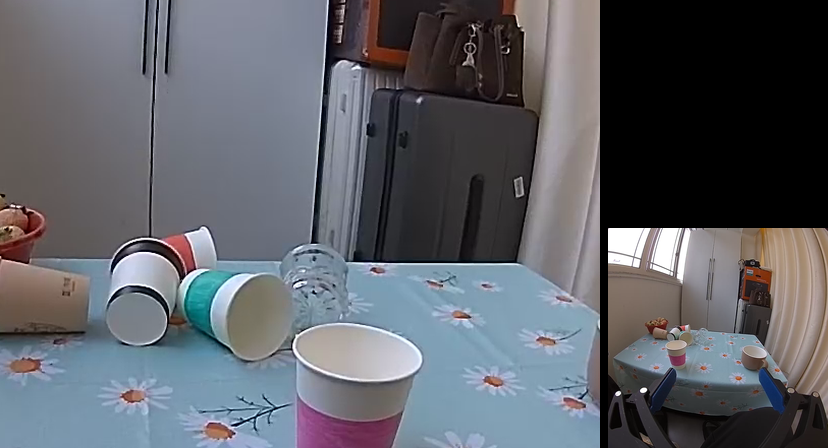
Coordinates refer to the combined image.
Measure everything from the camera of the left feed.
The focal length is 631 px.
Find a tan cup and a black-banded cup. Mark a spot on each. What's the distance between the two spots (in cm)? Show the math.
Tan cup: pixel (38, 297), depth ≈ 53.3 cm
Black-banded cup: pixel (139, 291), depth ≈ 53.3 cm
Offset in the image plane ≈ 9.1 cm
Depth offset = 53.3 - 53.3 = 0.0 cm
Straight-line distance = √(offset in the image plane² + depth offset²) = √(9.1² + 0.0²) = 9.1 cm
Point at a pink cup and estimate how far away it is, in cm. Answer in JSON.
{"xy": [354, 410], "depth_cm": 33.3}
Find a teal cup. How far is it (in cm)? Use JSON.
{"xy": [239, 312], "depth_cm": 51.8}
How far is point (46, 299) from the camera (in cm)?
53.6
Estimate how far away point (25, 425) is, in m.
0.42
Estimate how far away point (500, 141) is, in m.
1.42
